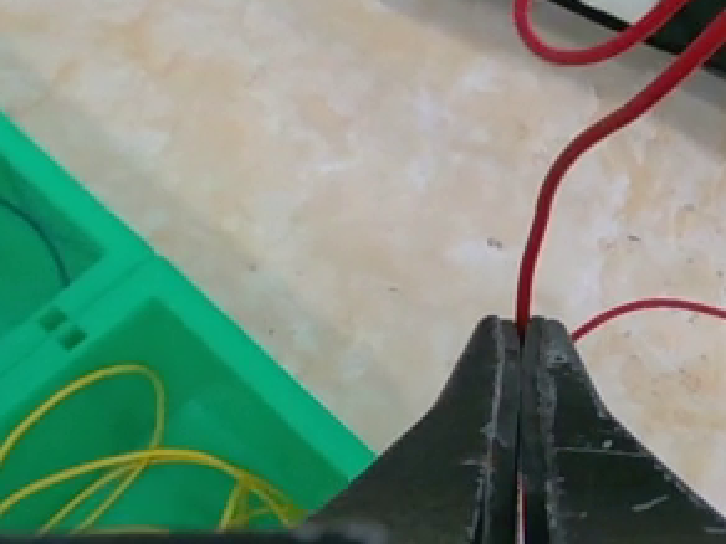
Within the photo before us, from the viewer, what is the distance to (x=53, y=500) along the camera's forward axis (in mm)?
354

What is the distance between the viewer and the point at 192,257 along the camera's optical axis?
425 mm

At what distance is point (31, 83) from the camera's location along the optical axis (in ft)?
1.535

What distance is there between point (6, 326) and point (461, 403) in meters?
0.325

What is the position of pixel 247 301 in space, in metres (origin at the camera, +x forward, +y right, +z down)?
(0.414, -0.041, 0.011)

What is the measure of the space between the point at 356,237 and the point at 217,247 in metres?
0.053

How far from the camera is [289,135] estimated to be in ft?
1.482

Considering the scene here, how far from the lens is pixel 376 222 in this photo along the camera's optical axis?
1.412 ft

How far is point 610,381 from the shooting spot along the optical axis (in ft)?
1.292

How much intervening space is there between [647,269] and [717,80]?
0.106m

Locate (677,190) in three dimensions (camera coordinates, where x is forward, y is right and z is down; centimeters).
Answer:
(43.4, 13.1, -3.4)

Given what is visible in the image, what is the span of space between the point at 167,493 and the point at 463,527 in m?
0.306

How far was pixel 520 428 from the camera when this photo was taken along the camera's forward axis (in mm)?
106

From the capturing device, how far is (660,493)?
3.46 inches

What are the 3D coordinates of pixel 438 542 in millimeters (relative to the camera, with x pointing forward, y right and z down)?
(76, 6, 19)

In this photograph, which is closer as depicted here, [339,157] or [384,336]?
[384,336]

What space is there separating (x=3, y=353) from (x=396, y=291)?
148 millimetres

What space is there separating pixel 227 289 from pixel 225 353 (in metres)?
0.104

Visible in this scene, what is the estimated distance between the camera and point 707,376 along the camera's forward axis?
39.3cm
